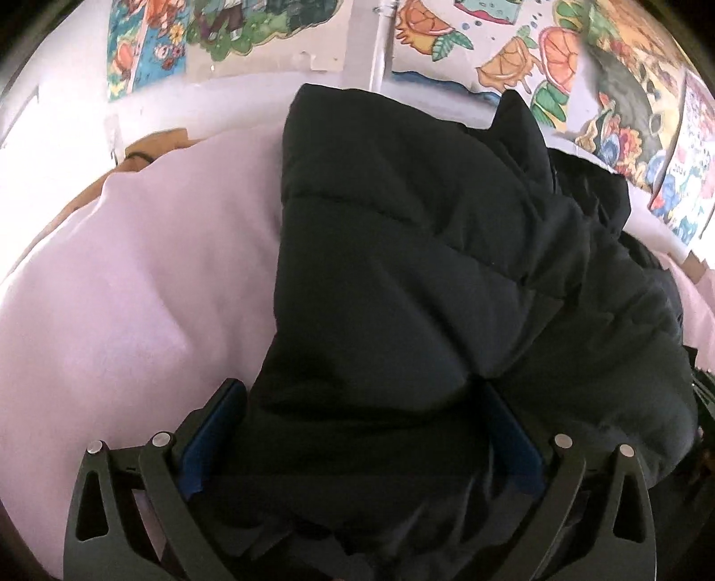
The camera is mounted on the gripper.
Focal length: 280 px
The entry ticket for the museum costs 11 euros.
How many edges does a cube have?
A cube has 12 edges.
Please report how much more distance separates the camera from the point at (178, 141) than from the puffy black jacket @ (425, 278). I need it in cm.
Something like 19.0 centimeters.
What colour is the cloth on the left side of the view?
It is a pale pink.
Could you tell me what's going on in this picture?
A bunched-up black garment, perhaps a jacket, is seen in front of pale pink fabric, with colourful illustrated pictures on the white wall behind and dark gripper jaws at the bottom.
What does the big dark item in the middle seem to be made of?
It seems to be made of a smooth, soft woven fabric.
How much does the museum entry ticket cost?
11 euros
